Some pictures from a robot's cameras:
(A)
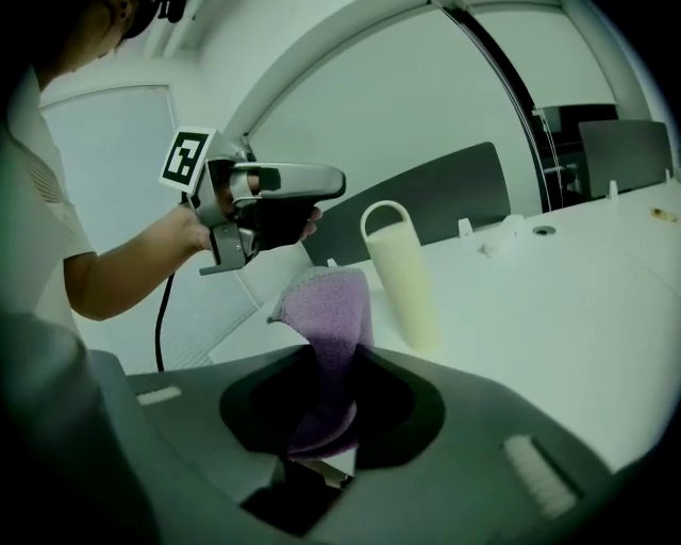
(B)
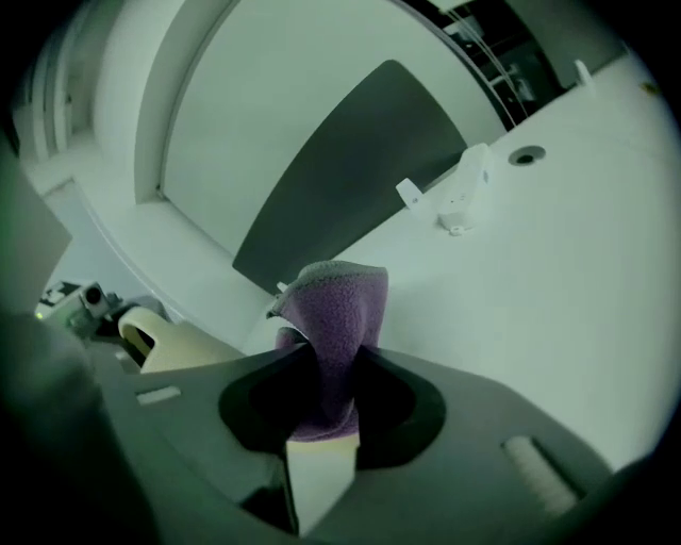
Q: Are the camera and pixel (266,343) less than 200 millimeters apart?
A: No.
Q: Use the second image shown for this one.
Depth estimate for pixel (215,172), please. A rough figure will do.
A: The range from the camera to pixel (215,172) is 530 millimeters.
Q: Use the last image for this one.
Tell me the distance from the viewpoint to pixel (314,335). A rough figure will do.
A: The distance from the camera to pixel (314,335) is 92 millimeters.
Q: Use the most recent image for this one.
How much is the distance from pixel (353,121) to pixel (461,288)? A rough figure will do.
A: A straight line from pixel (353,121) to pixel (461,288) would be 331 millimeters long.
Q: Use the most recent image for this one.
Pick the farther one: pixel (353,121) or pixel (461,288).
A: Given pixel (353,121) and pixel (461,288), the farther one from the lens is pixel (353,121).
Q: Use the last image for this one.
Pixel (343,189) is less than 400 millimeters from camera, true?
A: Yes.
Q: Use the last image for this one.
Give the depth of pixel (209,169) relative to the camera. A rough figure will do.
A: The estimated depth of pixel (209,169) from the camera is 521 millimeters.
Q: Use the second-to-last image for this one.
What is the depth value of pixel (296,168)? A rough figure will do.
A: Seen from the camera, pixel (296,168) lies at a depth of 121 millimeters.
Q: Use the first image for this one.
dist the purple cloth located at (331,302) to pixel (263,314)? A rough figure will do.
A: From the purple cloth located at (331,302) to pixel (263,314) it is 686 millimeters.
